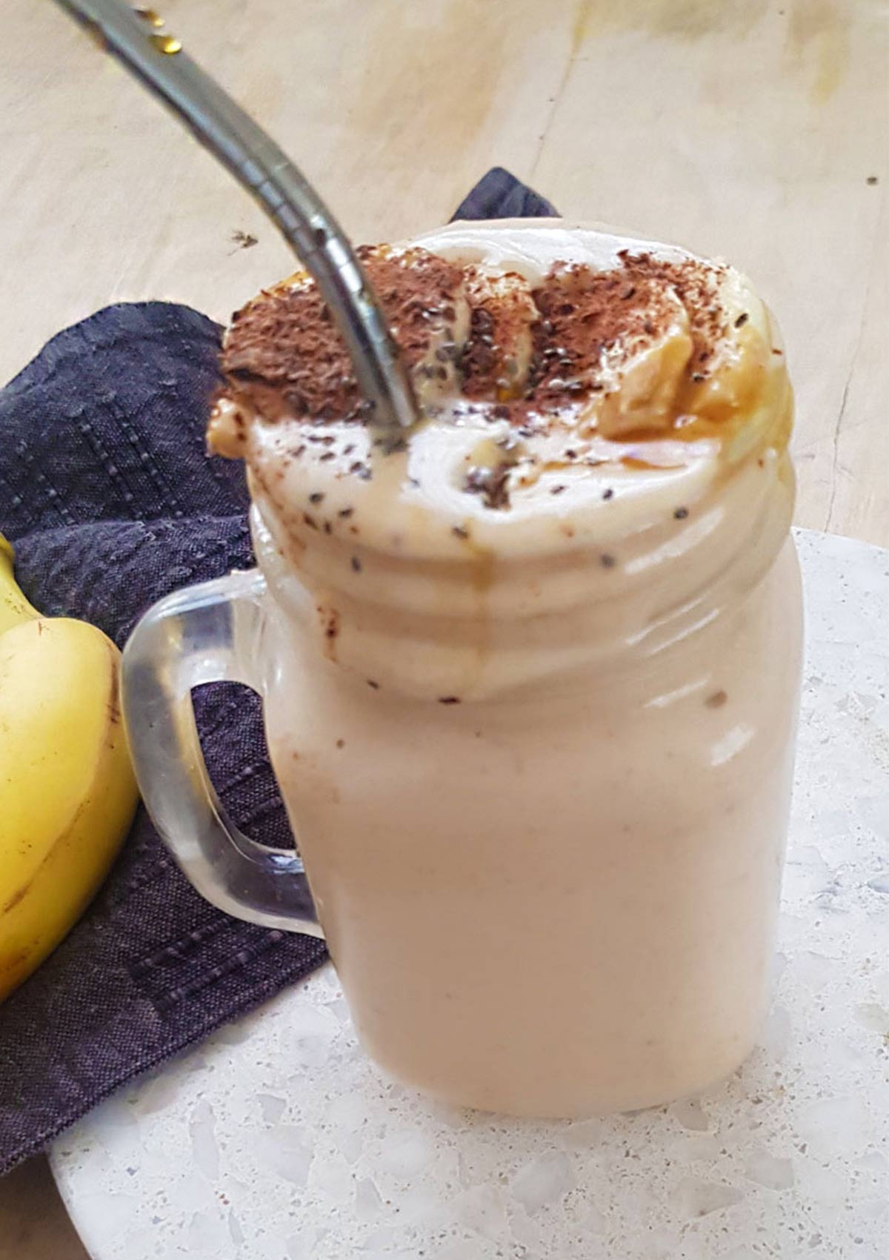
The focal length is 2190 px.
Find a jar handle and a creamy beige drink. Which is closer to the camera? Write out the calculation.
Jar handle: pixel (178, 756), depth ≈ 36.7 cm
Creamy beige drink: pixel (532, 655), depth ≈ 29.4 cm
Depths: 29.4 < 36.7
Closer to the camera: creamy beige drink
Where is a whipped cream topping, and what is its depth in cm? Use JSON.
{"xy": [507, 392], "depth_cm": 30.6}
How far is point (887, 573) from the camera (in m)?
0.458
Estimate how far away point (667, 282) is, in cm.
31.7
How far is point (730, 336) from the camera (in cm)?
30.3
